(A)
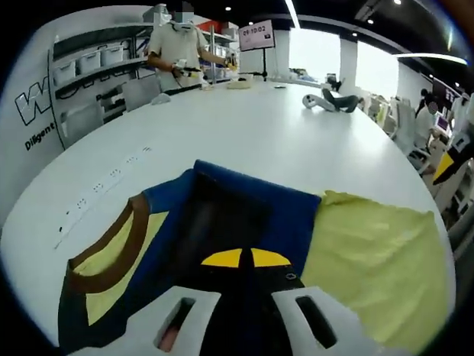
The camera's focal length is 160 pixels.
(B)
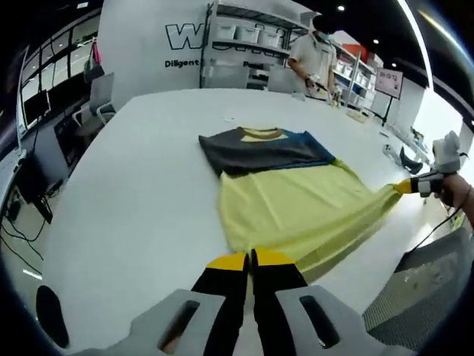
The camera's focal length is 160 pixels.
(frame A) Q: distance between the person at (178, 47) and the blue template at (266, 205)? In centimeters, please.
130.0cm
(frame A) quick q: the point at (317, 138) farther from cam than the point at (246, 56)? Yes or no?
No
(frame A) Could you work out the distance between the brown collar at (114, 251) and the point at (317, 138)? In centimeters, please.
36.6cm
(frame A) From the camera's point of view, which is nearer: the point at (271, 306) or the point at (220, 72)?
The point at (271, 306)
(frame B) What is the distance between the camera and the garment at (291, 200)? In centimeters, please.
25.9cm
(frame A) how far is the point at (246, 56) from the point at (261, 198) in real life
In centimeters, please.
533.4cm
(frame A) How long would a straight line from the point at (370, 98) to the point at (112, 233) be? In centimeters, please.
561.3cm
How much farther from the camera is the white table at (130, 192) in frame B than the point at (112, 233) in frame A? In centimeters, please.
10.8cm
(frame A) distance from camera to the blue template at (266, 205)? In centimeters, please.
14.8cm
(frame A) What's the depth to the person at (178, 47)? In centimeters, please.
84.7cm
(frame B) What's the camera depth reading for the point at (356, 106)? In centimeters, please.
293.3cm
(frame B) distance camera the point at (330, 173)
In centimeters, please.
33.5cm
